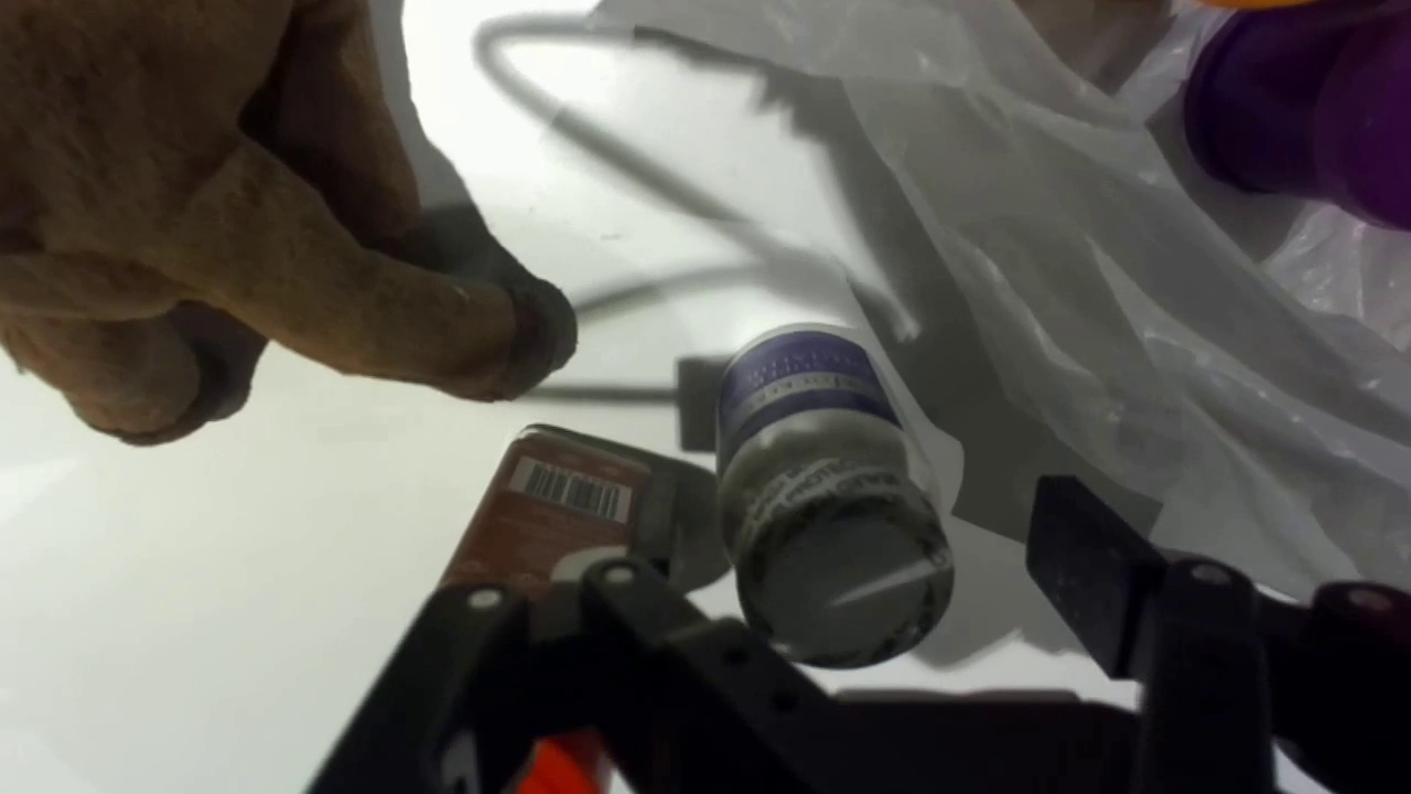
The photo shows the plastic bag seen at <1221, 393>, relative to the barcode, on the right.
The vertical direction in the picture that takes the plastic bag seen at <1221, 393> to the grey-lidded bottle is down.
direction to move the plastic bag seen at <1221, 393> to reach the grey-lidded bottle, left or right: left
